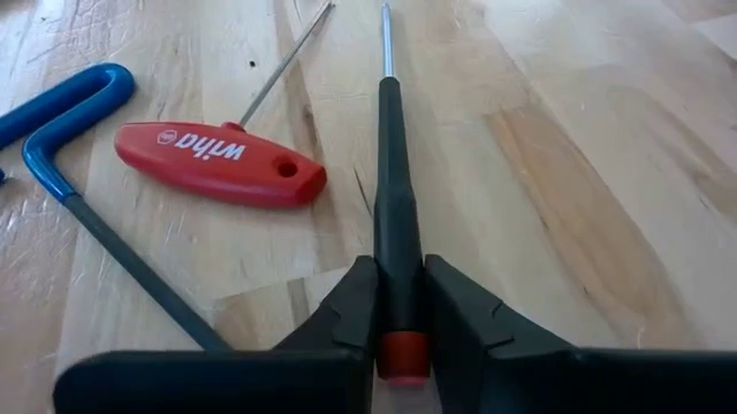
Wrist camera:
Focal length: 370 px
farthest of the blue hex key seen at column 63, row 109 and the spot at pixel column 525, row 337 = the blue hex key seen at column 63, row 109
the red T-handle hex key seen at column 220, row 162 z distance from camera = 11.9 centimeters
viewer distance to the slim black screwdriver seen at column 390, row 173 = 12.0 centimeters
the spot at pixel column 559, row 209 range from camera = 12.2 centimeters
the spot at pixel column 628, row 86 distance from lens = 15.0 centimeters
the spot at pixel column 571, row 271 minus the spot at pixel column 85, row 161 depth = -3.0 centimeters
